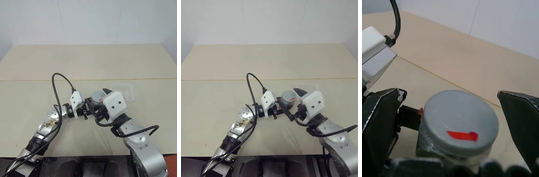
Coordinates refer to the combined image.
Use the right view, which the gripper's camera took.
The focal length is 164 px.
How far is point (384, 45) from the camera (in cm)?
11.4
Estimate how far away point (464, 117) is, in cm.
11.1
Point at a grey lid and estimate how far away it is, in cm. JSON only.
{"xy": [459, 117], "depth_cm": 11.1}
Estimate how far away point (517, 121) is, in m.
0.081
